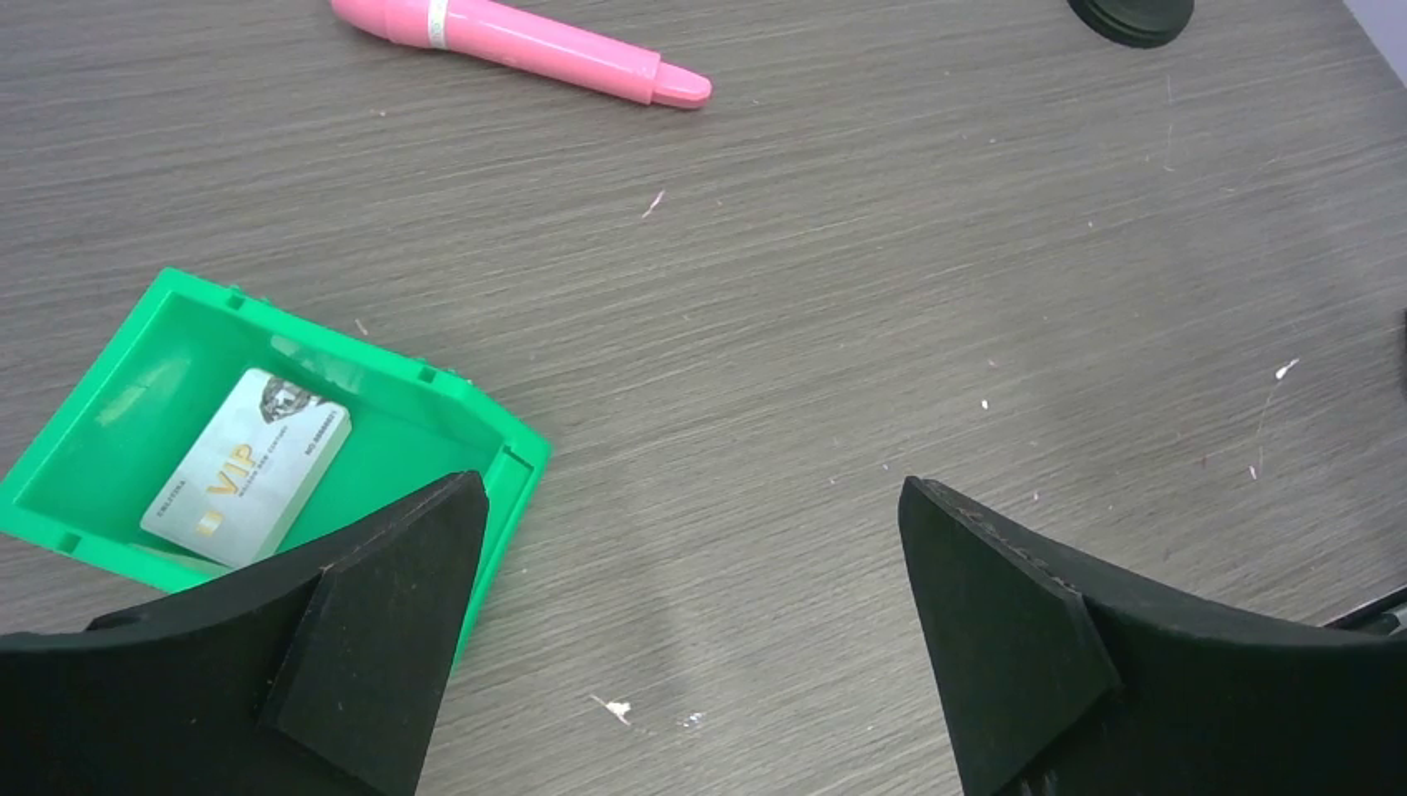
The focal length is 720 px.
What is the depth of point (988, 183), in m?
0.499
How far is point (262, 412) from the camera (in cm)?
35.2
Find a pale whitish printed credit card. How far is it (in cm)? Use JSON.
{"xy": [231, 498], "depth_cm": 33.7}
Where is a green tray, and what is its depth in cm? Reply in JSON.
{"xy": [203, 332], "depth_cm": 32.9}
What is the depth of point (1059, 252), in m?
0.490
